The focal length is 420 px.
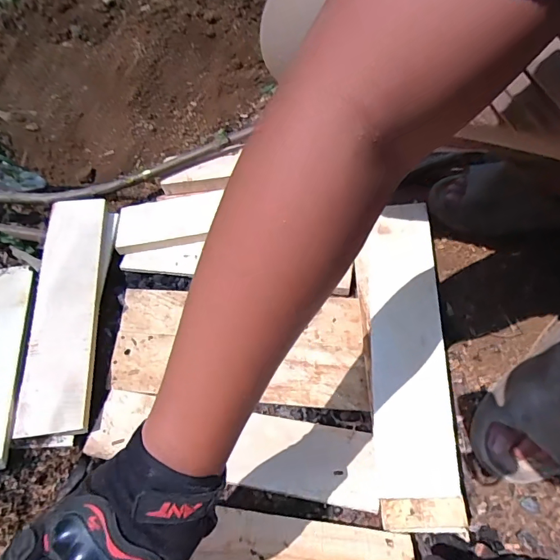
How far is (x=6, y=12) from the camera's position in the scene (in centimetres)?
107.3

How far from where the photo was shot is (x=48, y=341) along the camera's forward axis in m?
0.62

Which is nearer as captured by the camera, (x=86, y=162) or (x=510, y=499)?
(x=510, y=499)

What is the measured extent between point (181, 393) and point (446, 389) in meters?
0.37

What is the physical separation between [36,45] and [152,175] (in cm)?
53.2

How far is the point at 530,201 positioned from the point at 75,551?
65.7cm

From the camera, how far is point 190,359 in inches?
10.38

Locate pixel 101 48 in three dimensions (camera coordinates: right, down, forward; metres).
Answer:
(-0.412, -0.534, 0.974)

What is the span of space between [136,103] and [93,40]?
0.23 metres

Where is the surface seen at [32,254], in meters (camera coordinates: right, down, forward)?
(-0.469, -0.048, 0.808)

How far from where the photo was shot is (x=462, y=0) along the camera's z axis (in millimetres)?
169

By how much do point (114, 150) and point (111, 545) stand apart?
80.5 cm

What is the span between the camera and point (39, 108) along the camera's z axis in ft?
3.11

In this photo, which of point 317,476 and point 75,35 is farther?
point 75,35

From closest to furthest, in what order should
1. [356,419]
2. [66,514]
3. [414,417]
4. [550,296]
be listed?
1. [66,514]
2. [414,417]
3. [356,419]
4. [550,296]

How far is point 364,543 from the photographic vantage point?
1.615ft

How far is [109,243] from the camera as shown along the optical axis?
2.442ft

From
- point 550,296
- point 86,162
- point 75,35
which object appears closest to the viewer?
point 550,296

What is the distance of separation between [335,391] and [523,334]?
27.3 centimetres

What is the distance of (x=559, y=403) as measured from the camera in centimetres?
49.0

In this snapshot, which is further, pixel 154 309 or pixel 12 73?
pixel 12 73

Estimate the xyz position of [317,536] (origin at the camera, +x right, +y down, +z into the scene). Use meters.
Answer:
(0.044, 0.298, 0.492)

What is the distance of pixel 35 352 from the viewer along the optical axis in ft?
2.02
